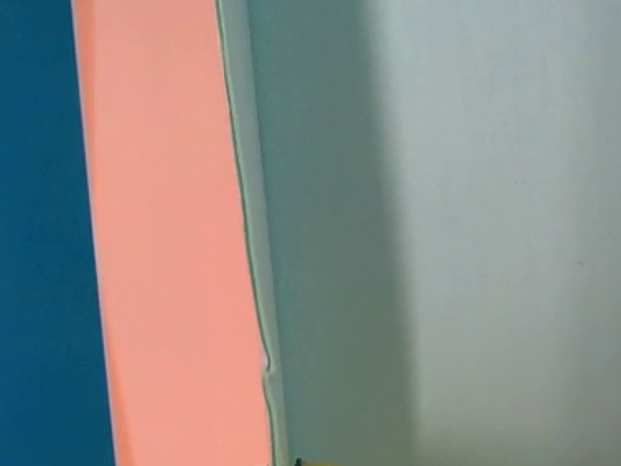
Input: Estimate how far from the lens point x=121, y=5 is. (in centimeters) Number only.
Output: 35.4
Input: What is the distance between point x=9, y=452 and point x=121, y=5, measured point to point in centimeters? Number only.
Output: 26.4
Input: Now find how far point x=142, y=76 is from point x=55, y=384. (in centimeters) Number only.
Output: 18.5
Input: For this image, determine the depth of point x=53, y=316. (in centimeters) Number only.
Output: 36.5
